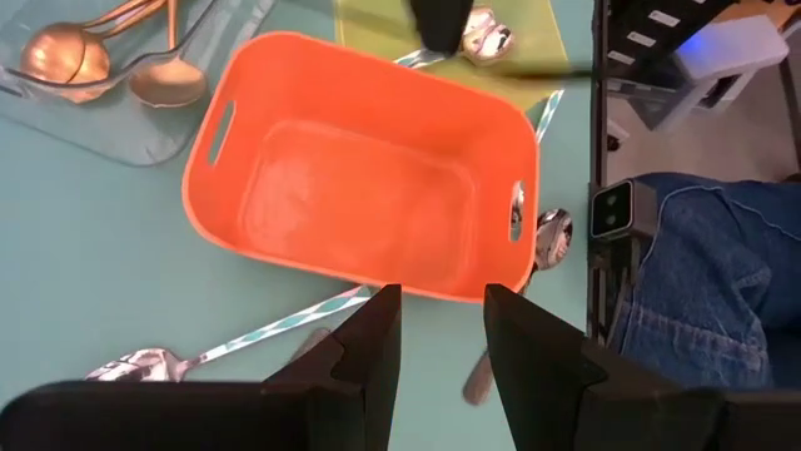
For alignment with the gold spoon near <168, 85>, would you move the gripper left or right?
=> The answer is left.
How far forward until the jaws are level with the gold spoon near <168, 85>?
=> 21.4 cm in the pointing direction.
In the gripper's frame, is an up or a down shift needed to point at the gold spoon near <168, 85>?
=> Go up.
